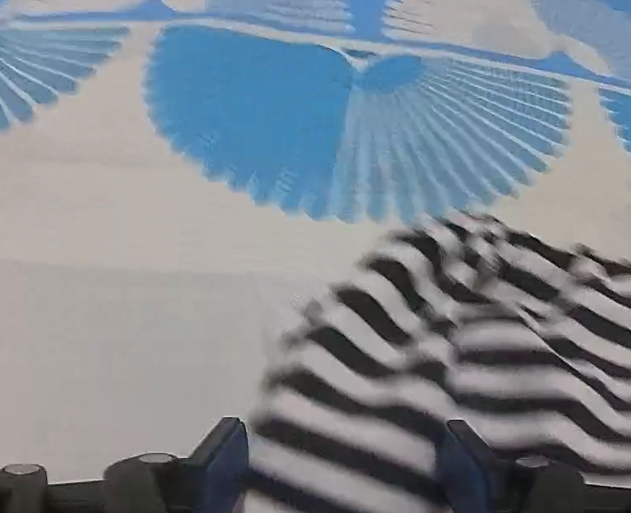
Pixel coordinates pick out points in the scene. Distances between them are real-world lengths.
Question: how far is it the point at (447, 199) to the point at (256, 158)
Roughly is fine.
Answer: 98 millimeters

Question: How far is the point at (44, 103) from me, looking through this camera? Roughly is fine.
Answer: 328 millimeters

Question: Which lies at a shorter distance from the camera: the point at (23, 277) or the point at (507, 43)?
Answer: The point at (23, 277)

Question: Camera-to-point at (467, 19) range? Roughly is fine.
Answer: 420 millimeters

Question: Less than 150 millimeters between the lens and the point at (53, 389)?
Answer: No

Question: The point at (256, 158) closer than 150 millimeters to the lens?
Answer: No

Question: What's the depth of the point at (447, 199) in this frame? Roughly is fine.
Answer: 303 millimeters

